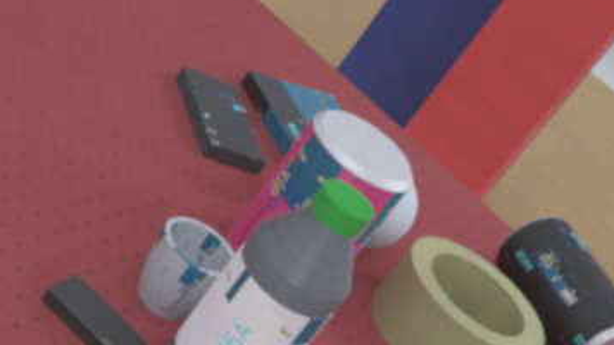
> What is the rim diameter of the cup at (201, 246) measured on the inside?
Approximately 4.1 centimetres.
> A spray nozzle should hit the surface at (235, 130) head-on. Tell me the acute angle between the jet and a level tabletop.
Approximately 90 degrees.
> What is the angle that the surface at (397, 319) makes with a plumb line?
Approximately 0 degrees.
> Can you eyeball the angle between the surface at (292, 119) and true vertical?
Approximately 90 degrees.
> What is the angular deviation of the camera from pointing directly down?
Approximately 65 degrees.
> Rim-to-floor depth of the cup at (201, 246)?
Approximately 3.7 centimetres.
